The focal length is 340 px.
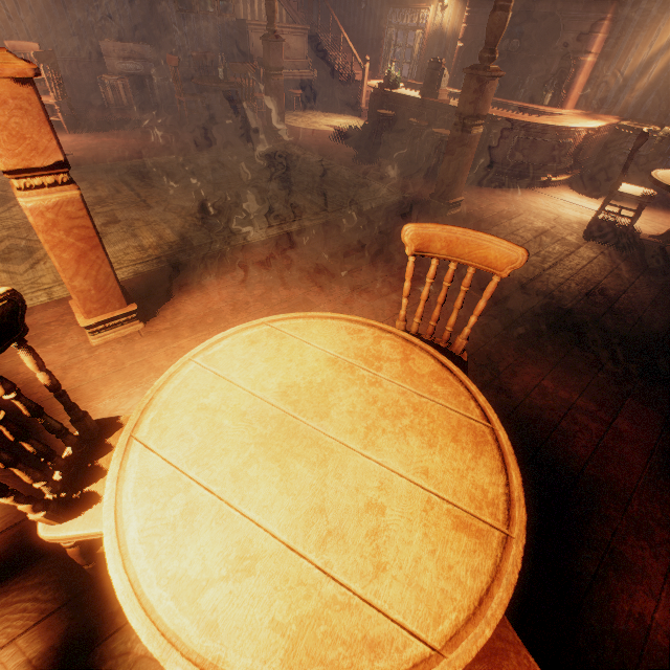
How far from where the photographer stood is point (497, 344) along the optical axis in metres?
2.87

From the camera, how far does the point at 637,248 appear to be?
451 centimetres

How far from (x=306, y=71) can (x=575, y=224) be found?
875 centimetres

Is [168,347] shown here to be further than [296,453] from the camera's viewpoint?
Yes

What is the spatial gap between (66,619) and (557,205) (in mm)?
7128

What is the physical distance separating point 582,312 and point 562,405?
1400 mm

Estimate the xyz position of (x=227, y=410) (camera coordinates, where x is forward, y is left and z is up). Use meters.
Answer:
(1.26, 0.40, -0.29)

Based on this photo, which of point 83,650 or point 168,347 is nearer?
point 83,650

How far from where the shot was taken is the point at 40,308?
2775 millimetres

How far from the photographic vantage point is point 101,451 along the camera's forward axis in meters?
1.40

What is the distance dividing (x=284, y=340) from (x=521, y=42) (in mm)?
9339

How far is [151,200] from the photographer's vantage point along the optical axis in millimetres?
4391

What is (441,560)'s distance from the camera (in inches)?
37.6

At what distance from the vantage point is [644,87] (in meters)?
6.29

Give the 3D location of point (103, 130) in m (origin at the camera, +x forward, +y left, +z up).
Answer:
(6.78, 4.69, 4.14)

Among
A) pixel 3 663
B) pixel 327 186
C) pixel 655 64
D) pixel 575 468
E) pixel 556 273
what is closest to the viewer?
pixel 3 663

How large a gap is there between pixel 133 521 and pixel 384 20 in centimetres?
1273

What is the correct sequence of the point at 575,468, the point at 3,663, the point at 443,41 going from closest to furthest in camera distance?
the point at 3,663 → the point at 575,468 → the point at 443,41

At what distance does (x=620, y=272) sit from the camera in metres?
3.98

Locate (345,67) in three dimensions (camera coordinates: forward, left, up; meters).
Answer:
(10.01, -0.33, 7.99)

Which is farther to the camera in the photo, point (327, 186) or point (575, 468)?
point (327, 186)

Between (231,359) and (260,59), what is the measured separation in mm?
9454

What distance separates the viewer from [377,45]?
9930 mm
